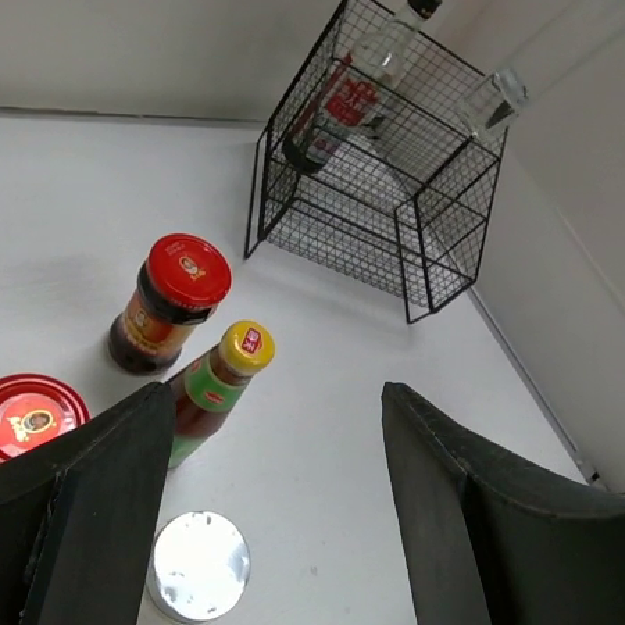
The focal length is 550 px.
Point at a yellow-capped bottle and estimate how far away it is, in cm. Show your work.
Pixel: (213, 384)
Endpoints: (188, 366), (230, 411)
Size in pixels = sqrt((230 - 188)^2 + (411 - 366)^2) = 62 px
True size: about 4.2 cm
Distance = focal length * true size / size in pixels = 550 * 4.2 / 62 = 37.3 cm
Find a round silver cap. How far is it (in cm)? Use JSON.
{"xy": [200, 564], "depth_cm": 29.2}
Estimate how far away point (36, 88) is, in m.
0.58
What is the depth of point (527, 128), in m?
0.81
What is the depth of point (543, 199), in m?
0.81
